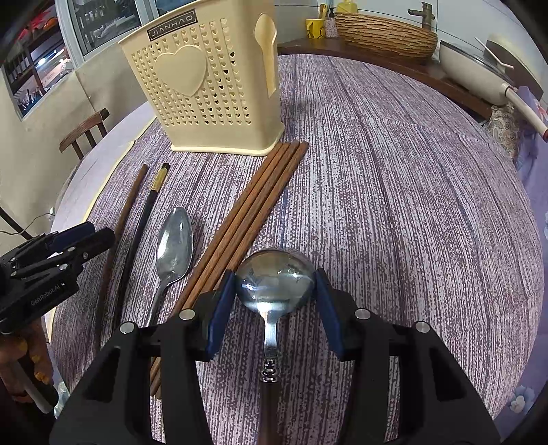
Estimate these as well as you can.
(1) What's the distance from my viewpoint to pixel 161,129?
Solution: Around 27.0 centimeters.
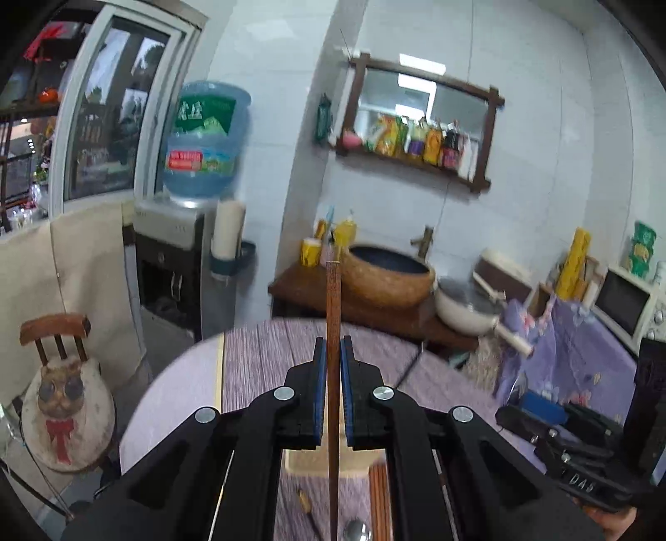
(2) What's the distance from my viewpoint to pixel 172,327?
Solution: Around 76.8 centimeters.
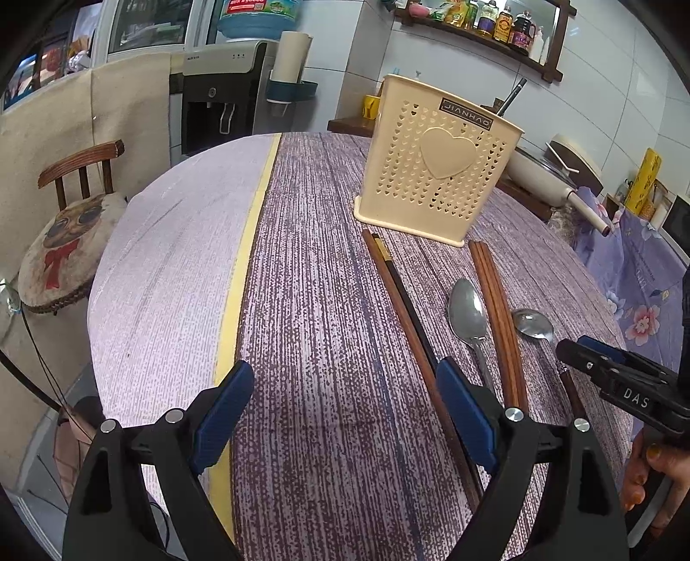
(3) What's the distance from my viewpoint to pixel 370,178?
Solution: Around 23.9 centimeters.
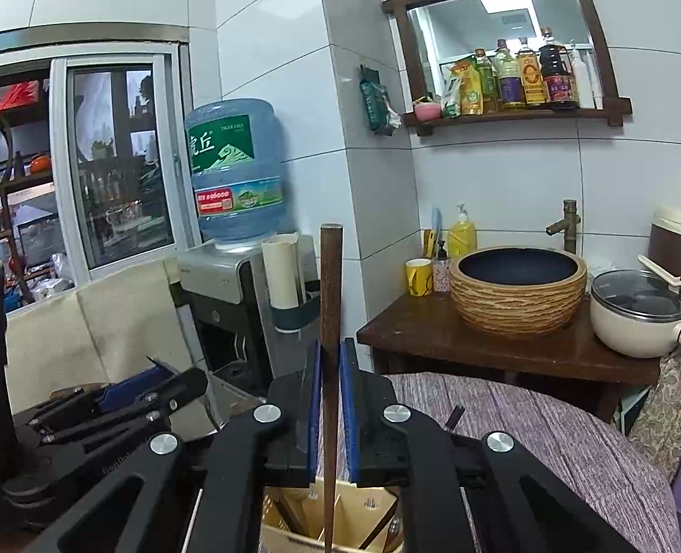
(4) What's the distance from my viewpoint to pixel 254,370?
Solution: Around 89.9 centimeters.
